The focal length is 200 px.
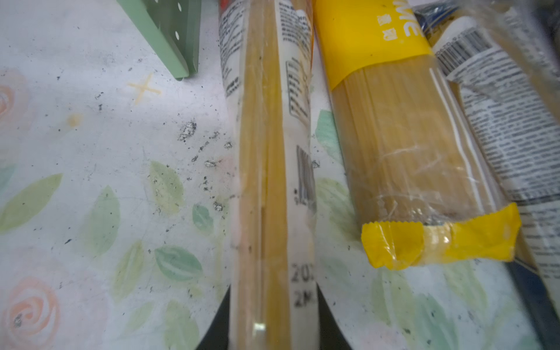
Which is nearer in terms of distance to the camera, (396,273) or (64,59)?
(396,273)

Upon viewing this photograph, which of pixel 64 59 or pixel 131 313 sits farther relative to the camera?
pixel 64 59

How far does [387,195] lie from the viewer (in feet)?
0.385

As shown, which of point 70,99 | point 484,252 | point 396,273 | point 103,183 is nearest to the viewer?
point 484,252

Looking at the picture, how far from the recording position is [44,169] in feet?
0.531

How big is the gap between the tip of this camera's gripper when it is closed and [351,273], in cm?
6.9

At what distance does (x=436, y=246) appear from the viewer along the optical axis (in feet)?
0.345

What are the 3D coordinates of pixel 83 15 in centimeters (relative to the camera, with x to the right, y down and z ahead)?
(-19.4, -14.7, 20.1)

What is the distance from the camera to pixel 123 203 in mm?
152

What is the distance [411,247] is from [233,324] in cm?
10.0

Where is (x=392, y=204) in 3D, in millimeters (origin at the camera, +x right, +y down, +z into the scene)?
(70, 20, 115)

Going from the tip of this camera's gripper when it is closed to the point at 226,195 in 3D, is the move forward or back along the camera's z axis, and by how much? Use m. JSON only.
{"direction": "forward", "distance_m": 0.056}

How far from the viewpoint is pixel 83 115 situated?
0.172m

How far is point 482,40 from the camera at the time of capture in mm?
137

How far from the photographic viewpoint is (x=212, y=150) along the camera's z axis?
0.160m

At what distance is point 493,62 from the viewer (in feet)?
0.431

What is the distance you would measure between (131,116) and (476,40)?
0.884 feet

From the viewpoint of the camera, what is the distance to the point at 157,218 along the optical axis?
0.148 metres

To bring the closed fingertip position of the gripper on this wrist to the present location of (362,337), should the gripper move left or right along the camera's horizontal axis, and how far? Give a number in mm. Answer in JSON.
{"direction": "right", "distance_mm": 58}

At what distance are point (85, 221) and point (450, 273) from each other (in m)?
0.264

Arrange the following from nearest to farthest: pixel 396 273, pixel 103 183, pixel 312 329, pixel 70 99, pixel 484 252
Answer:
pixel 312 329
pixel 484 252
pixel 396 273
pixel 103 183
pixel 70 99

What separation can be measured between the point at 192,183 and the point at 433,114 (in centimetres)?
17.1

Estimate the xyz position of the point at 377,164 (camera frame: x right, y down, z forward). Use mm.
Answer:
(65, -2, 123)

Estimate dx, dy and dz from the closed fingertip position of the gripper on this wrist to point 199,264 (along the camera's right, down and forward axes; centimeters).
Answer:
(-5.1, 1.3, 4.5)

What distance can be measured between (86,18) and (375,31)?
0.903 ft

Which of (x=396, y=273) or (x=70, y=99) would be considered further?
(x=70, y=99)

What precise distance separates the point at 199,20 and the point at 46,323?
256mm
